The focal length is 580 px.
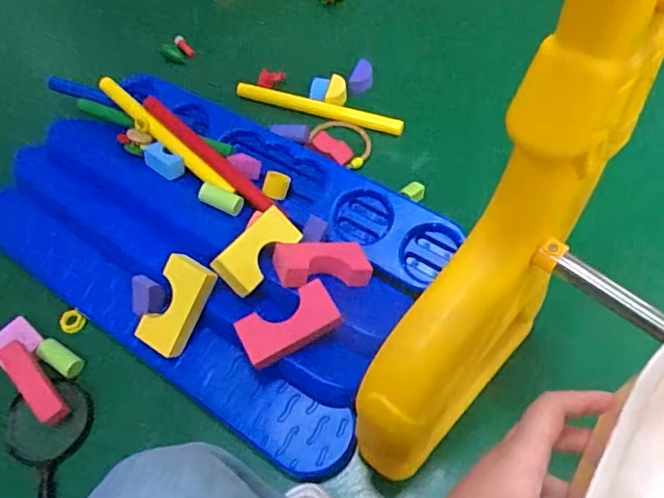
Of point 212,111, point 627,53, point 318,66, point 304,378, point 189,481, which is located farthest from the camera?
point 318,66

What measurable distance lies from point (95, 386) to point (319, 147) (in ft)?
1.911

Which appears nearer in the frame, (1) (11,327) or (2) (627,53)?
(2) (627,53)

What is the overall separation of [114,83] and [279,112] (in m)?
0.327

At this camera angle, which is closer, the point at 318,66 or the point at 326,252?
the point at 326,252

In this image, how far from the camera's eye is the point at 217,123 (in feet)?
3.648

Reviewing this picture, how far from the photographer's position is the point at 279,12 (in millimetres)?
1471

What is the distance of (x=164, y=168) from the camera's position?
1057 mm

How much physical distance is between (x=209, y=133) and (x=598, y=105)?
82.0 centimetres

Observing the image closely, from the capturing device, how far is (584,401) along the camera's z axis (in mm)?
321

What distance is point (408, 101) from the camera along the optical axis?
4.016 ft

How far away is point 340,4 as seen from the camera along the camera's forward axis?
1443 millimetres

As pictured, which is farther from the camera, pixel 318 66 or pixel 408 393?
pixel 318 66

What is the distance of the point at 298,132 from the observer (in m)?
1.153

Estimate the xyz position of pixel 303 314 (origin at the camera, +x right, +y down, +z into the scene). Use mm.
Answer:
(-42, 97, 856)

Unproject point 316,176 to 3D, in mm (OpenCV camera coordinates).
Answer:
(-29, -135, 1090)

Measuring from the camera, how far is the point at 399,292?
94.7 centimetres

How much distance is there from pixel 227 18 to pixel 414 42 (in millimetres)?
465

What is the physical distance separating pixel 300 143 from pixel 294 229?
0.247 meters

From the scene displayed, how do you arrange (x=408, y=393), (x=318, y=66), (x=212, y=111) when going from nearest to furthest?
1. (x=408, y=393)
2. (x=212, y=111)
3. (x=318, y=66)

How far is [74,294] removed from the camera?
955 mm

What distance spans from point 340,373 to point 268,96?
0.634 meters

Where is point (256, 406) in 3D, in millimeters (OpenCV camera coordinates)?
(-115, 240, 882)
